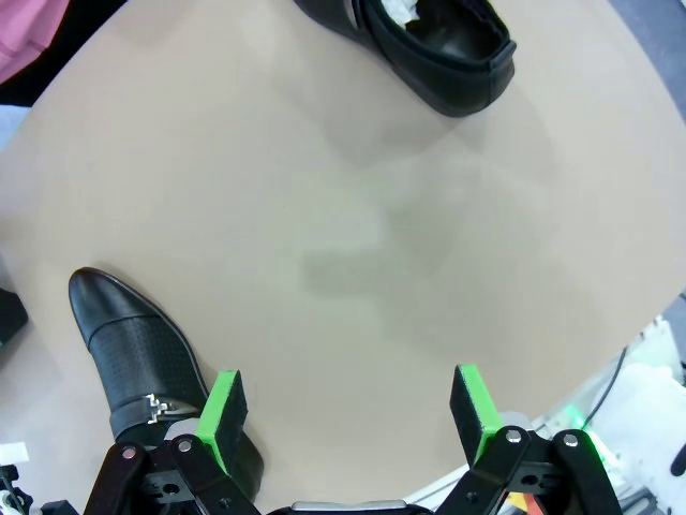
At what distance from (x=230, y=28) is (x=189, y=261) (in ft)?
0.71

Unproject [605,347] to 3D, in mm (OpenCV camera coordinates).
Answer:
(257, 79, 315)

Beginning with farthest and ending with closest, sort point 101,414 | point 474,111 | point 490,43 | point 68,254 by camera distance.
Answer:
1. point 101,414
2. point 68,254
3. point 474,111
4. point 490,43

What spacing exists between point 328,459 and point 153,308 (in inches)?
8.69

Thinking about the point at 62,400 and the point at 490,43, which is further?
the point at 62,400

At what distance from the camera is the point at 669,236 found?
295 millimetres

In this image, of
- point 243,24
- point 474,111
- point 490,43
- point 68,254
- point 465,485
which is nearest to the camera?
point 465,485

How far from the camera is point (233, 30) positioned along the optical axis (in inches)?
11.76

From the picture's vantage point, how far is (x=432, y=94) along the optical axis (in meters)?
0.26

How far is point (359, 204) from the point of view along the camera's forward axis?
31.4 cm

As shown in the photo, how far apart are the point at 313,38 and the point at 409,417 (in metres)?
0.35

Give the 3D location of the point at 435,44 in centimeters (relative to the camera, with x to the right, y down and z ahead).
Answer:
(6.5, -15.5, 23.6)

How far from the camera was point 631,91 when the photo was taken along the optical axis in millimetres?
278

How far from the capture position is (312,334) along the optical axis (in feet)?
1.09

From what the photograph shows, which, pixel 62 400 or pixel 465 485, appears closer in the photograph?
pixel 465 485

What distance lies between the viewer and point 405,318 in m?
0.32

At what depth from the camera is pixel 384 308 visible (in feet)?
1.06

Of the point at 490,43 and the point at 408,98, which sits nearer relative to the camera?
the point at 490,43

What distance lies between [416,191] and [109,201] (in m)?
0.29

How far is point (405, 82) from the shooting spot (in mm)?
289

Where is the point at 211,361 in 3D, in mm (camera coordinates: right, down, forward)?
(-123, 89, 343)

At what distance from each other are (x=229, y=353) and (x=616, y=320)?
37.3 cm

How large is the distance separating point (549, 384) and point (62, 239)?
0.52m
